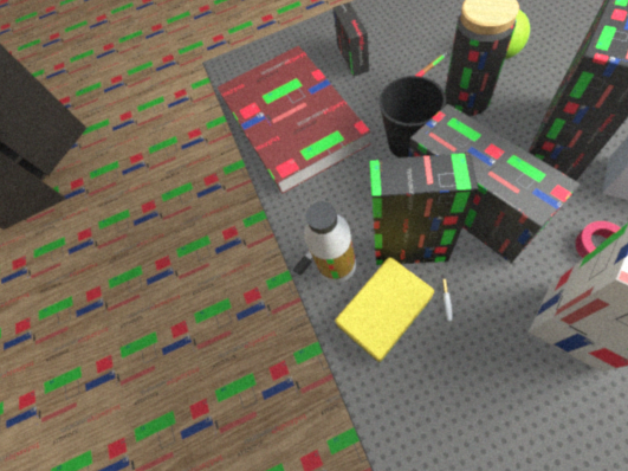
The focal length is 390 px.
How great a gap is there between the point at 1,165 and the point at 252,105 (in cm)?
147.4

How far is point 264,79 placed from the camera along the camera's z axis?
0.621 m

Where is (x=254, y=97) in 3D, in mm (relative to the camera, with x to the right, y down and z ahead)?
(-92, -214, 608)

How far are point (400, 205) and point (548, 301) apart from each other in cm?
21.2

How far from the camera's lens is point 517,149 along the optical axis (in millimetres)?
410

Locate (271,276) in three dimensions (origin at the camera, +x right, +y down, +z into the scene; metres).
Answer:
(-0.162, 0.156, 1.509)

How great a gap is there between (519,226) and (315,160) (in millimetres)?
273

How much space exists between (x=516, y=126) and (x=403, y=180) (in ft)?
1.029

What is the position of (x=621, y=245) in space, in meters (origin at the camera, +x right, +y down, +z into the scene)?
(0.234, 0.008, 0.287)

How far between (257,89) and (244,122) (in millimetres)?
67

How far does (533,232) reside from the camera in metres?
0.386

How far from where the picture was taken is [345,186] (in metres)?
0.548

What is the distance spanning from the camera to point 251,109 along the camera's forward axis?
1.965 ft

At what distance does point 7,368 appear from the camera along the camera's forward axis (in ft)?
5.021

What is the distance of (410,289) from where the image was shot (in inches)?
17.23

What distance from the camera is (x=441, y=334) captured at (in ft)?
1.458

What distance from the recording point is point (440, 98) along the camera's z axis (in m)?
0.486

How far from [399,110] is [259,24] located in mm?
1933
